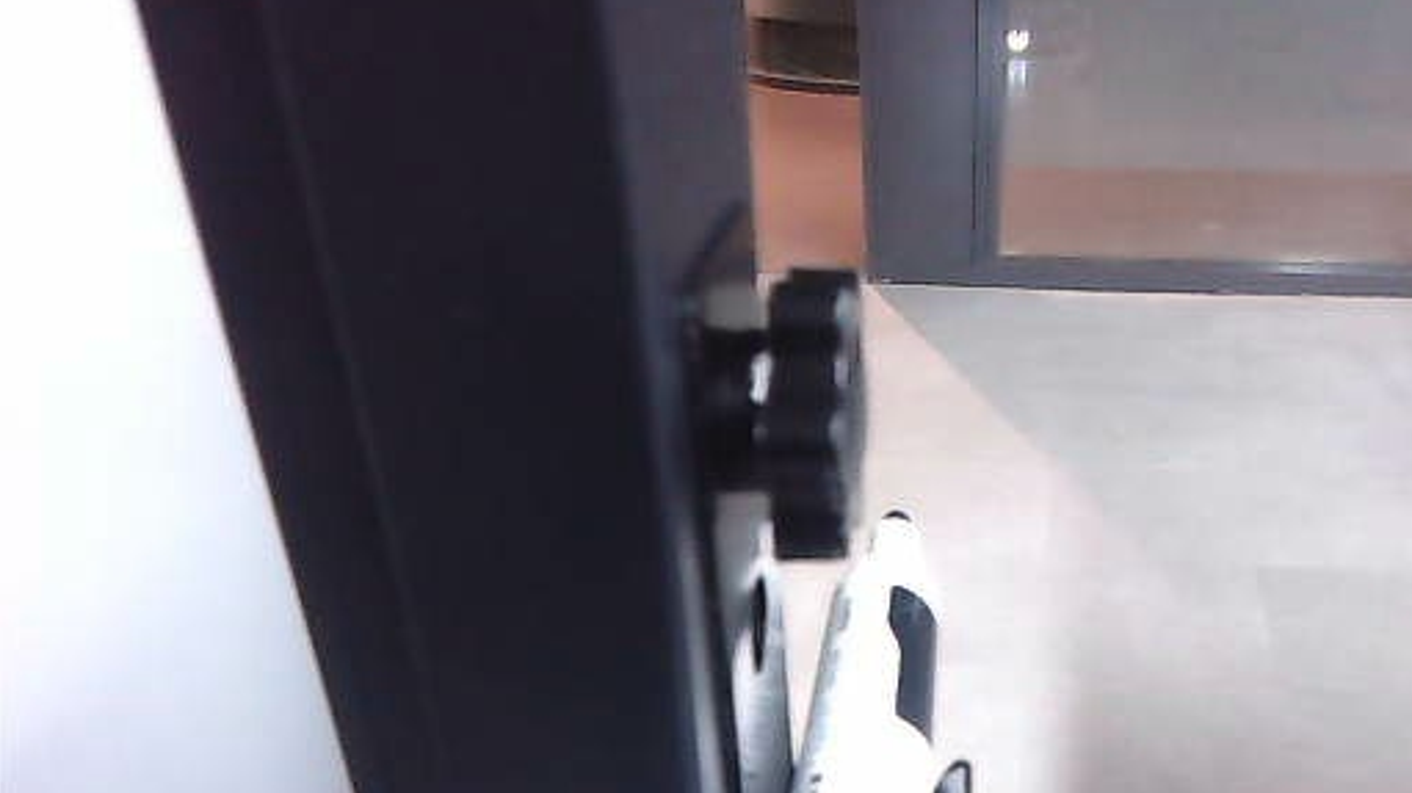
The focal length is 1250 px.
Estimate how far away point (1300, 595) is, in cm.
175.9
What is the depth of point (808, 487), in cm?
10.0
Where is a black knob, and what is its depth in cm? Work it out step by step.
Location: (811, 424)
Endpoints: (811, 272), (811, 556)
Size in the image = 556 − 272 = 284 px
True size ≈ 2.3 cm
Distance from the camera = focal length × true size ÷ size in the image = 1250 × 2.3 ÷ 284 = 10.1 cm
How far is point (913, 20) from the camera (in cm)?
261.6
